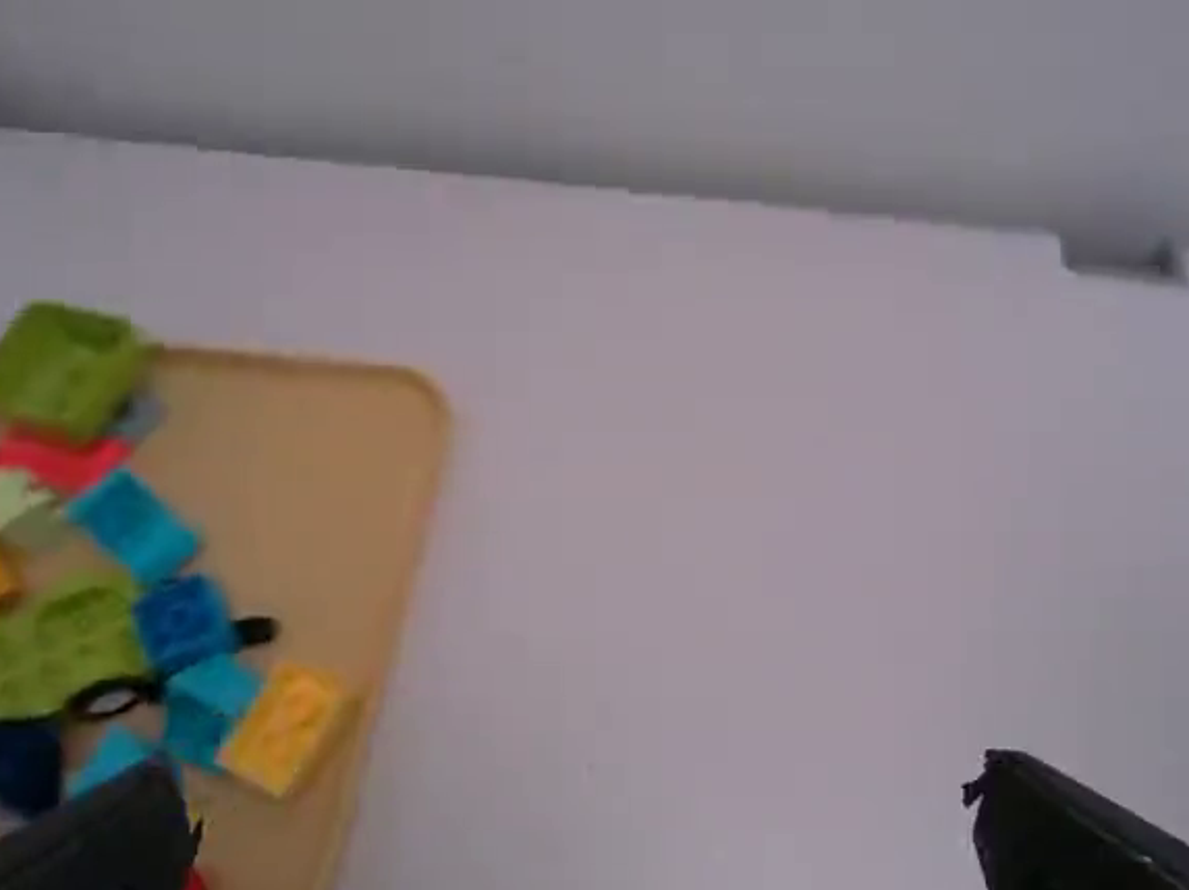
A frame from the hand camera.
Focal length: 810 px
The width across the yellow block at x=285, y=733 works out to three centimetres.
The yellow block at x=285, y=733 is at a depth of thirty-two centimetres.
